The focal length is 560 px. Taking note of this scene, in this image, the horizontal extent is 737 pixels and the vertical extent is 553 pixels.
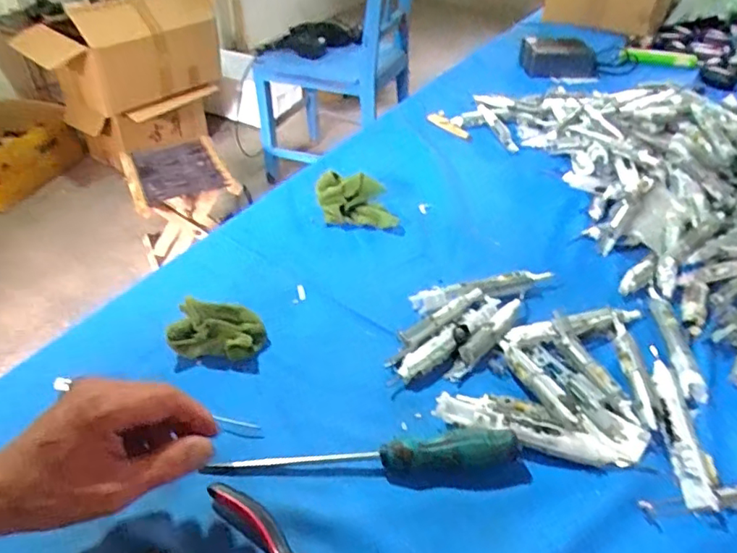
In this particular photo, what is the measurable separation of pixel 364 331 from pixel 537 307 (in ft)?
0.625

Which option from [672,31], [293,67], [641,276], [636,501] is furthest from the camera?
[293,67]

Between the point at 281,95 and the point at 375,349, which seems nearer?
the point at 375,349

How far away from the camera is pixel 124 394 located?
13.75 inches

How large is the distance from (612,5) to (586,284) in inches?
41.19

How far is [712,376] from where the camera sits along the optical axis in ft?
1.736

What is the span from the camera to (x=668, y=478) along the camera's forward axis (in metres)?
0.443

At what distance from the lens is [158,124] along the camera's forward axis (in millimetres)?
2225

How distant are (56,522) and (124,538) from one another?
0.084 metres

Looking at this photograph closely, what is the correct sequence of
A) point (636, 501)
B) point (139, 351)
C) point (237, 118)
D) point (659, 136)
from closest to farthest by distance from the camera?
point (636, 501), point (139, 351), point (659, 136), point (237, 118)

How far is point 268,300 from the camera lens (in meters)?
0.630

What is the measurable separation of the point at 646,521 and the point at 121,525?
394 millimetres

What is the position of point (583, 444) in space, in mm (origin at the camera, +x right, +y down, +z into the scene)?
(172, 135, 446)

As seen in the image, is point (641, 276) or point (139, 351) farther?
point (641, 276)

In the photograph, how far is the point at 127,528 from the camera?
1.338 feet

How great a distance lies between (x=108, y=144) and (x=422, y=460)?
2.164 metres

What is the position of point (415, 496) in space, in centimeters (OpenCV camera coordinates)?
(3.6, 17.1, 43.2)

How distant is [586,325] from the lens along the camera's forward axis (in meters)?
0.558

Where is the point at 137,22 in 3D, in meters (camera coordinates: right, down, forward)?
(-0.821, -0.906, 1.978)

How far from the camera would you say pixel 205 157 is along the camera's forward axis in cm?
159.6

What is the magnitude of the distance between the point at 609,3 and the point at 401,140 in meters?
0.833

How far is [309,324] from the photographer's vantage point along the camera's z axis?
0.572 m

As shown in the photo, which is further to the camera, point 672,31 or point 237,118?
point 237,118
